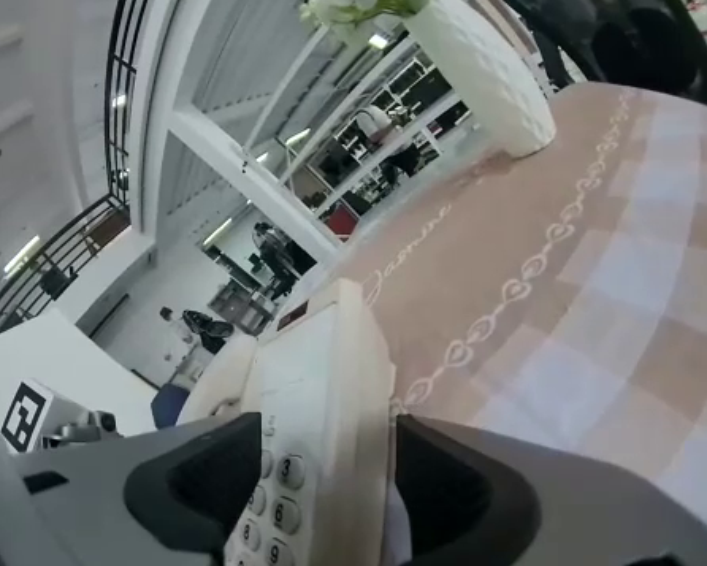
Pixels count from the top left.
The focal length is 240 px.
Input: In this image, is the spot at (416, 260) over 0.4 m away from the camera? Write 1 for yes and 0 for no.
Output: 0
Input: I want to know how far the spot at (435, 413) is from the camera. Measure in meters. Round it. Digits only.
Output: 0.1
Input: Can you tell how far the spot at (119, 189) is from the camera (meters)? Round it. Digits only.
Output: 2.7
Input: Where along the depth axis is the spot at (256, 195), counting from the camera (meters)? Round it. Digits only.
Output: 2.0
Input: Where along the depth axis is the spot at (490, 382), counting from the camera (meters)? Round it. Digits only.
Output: 0.1
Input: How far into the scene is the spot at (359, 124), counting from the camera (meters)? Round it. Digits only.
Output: 2.2
